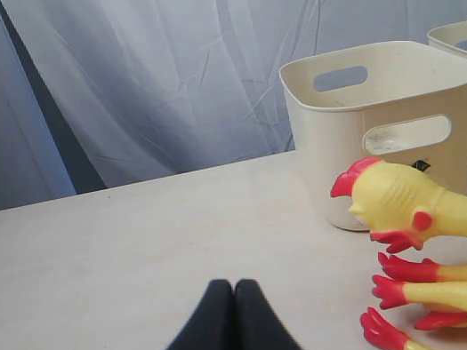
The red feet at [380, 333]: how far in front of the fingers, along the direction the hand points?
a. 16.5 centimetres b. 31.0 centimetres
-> a. 16.5 centimetres
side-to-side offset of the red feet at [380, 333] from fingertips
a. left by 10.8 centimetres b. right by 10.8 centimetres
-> b. right by 10.8 centimetres
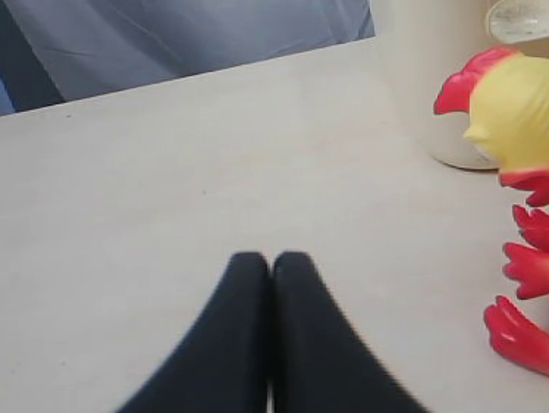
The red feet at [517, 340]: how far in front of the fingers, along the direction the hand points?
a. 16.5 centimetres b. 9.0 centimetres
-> a. 16.5 centimetres
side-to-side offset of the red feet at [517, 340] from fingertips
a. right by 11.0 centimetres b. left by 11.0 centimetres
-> a. right by 11.0 centimetres
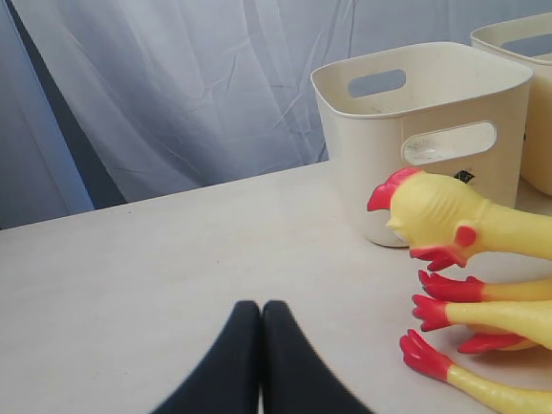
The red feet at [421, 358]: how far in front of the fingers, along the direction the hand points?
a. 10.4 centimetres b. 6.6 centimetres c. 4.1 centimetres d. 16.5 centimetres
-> d. 16.5 centimetres
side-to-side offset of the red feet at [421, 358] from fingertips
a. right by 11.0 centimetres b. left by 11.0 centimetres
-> a. right by 11.0 centimetres
